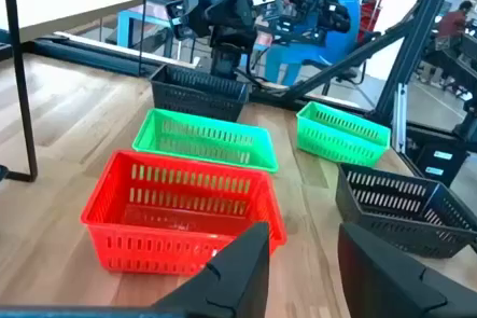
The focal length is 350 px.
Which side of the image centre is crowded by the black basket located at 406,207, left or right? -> right
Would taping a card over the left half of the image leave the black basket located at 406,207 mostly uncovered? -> yes
